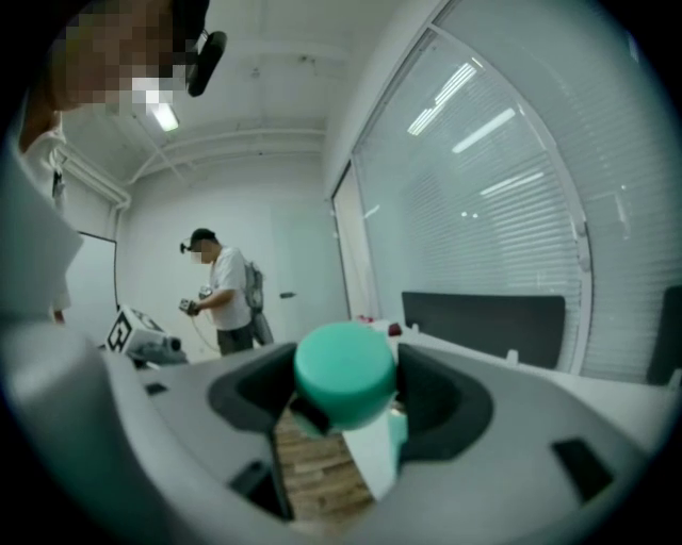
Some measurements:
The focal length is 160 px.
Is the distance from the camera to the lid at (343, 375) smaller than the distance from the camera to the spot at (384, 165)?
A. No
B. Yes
B

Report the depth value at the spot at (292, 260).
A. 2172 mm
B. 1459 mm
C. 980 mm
A

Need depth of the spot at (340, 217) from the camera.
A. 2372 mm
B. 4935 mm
A

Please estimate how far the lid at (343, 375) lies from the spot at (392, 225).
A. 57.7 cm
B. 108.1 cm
B

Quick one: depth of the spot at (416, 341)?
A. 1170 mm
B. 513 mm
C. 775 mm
C

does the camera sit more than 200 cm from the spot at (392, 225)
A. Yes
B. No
B

